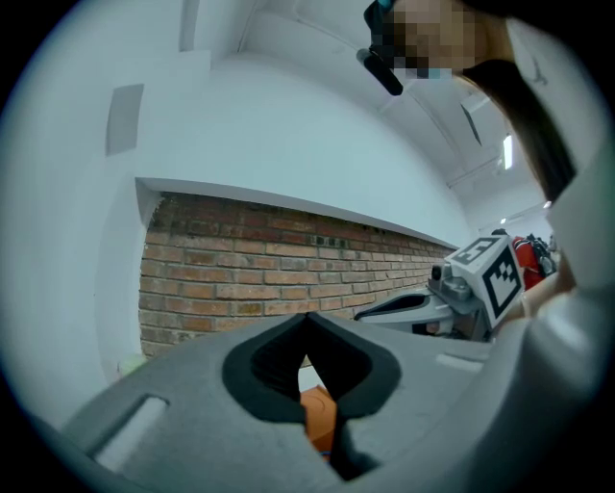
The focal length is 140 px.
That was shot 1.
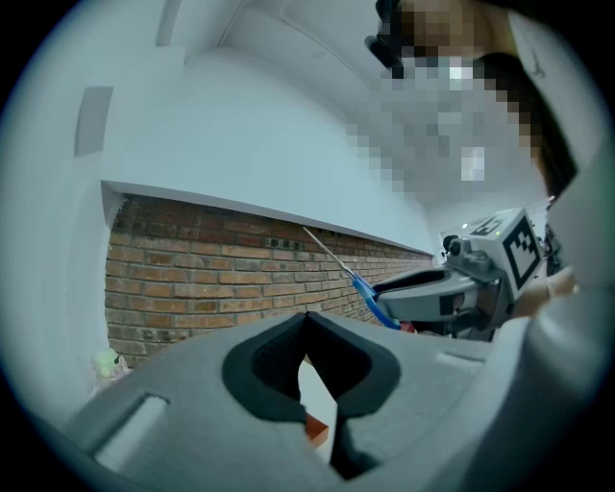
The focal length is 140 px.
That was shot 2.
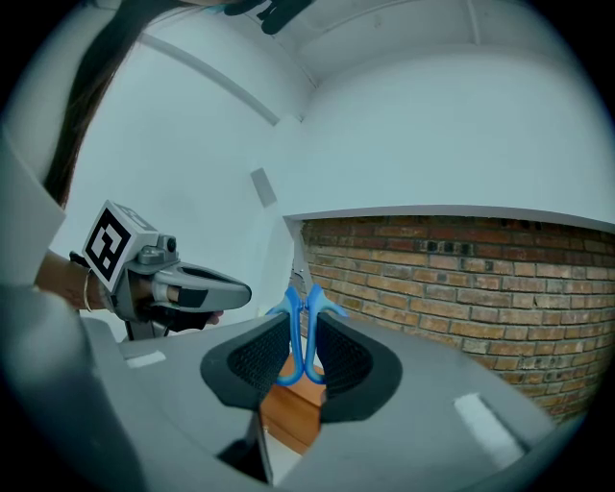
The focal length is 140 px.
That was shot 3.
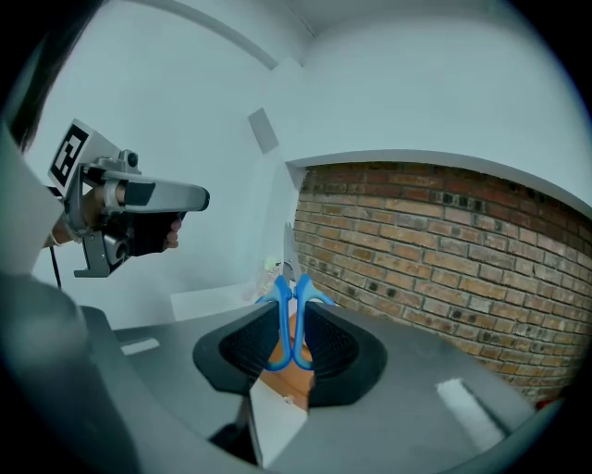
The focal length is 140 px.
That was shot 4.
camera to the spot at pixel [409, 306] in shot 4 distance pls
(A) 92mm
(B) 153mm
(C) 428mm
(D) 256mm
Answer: C
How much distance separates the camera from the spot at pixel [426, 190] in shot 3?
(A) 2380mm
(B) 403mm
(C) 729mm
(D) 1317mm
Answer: B
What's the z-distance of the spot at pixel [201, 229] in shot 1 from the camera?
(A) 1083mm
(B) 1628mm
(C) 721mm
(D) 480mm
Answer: D
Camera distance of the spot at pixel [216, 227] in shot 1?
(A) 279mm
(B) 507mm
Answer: B
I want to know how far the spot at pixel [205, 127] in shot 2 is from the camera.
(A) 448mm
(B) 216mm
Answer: A
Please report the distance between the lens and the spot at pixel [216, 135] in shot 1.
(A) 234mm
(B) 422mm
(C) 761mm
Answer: B
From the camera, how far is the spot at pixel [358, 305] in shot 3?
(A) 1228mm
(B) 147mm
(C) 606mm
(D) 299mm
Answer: C
